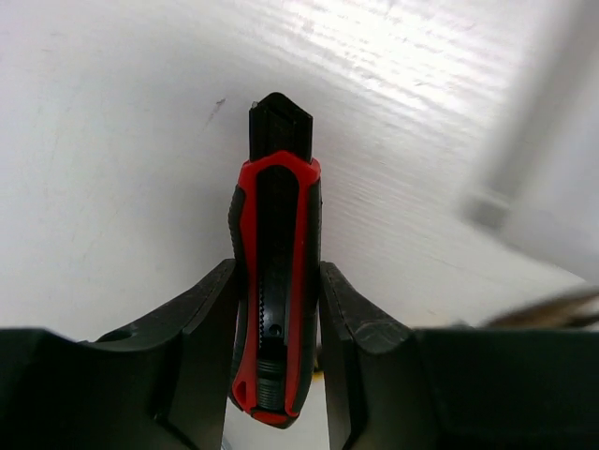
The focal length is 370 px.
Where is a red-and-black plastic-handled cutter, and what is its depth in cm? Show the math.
Position in the image: (275, 206)
Opposite edges: (235, 259), (318, 261)
Size in the image = √((318 − 235)² + (261 − 259)²) = 83 px
Actual size ≈ 2.9 cm
Depth = focal length × actual size ÷ size in the image = 370 × 2.9 ÷ 83 = 12.9 cm
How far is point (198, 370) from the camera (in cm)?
8.4
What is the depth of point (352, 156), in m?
0.163
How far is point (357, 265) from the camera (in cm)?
18.3
